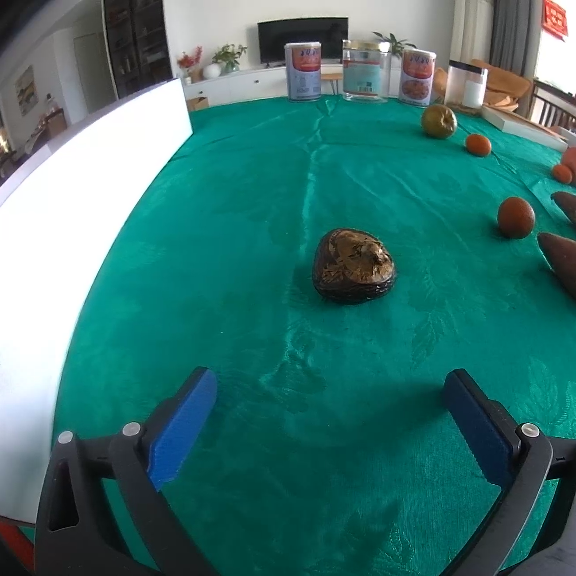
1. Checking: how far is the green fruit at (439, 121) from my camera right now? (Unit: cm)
The green fruit at (439, 121) appears at a camera distance of 27.1 centimeters.
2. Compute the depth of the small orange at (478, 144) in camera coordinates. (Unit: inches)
The range from the camera to the small orange at (478, 144) is 10.3 inches.
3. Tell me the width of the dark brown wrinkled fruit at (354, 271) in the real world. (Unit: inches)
From the image, the width of the dark brown wrinkled fruit at (354, 271) is estimated at 1.6 inches.
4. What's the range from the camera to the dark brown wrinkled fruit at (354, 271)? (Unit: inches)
The dark brown wrinkled fruit at (354, 271) is at a depth of 4.9 inches.
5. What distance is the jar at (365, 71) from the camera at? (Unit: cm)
The depth of the jar at (365, 71) is 35.7 centimeters.
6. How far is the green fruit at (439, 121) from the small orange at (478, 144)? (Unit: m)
A string stretched from the green fruit at (439, 121) to the small orange at (478, 144) would measure 0.057 meters.
